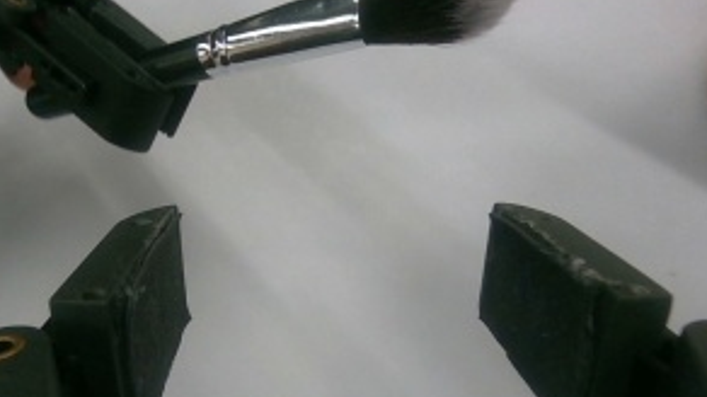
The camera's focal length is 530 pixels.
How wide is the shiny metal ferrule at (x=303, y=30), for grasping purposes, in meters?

0.012 meters

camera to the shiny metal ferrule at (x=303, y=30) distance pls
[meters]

0.127 meters

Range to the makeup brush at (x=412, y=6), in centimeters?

11.4 centimeters

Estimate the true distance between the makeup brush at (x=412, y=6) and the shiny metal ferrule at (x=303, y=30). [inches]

1.1 inches

